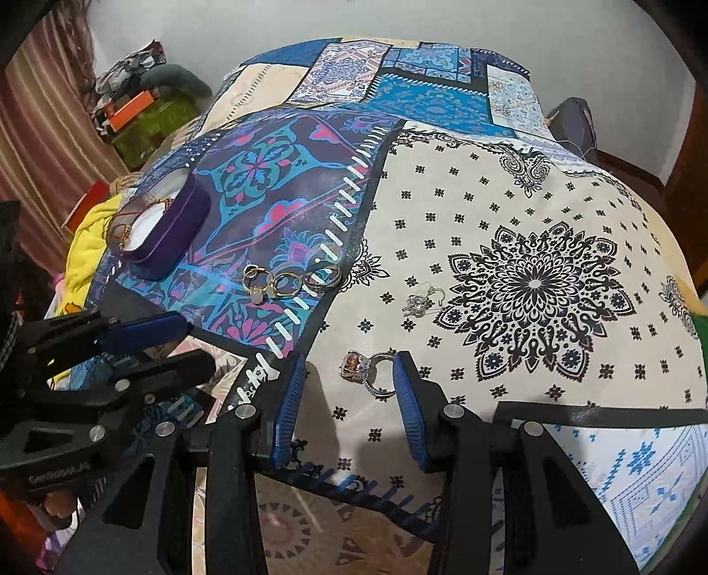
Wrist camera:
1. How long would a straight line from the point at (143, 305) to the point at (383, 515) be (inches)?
7.8 inches
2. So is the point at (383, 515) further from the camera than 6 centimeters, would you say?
yes
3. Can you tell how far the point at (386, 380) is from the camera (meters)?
0.123 meters
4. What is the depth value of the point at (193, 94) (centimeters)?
115.7 centimeters
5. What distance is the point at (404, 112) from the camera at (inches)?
13.4 inches
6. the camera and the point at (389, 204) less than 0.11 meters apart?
no
